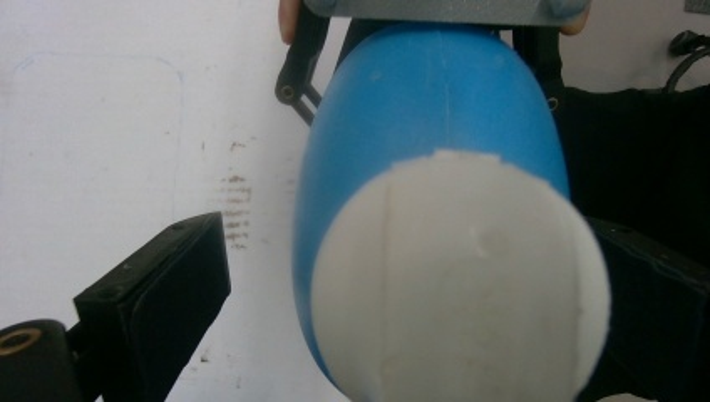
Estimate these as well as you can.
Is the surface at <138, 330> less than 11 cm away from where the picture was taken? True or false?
True.
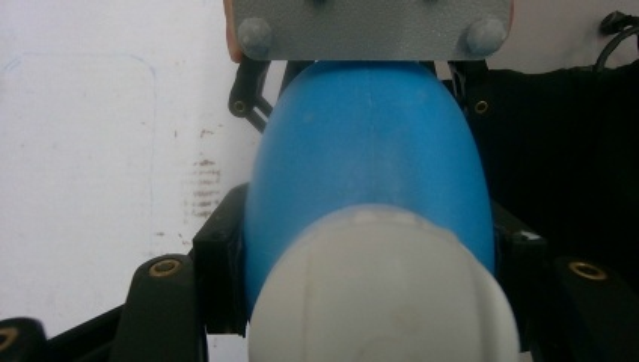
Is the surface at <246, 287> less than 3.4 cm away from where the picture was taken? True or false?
False.
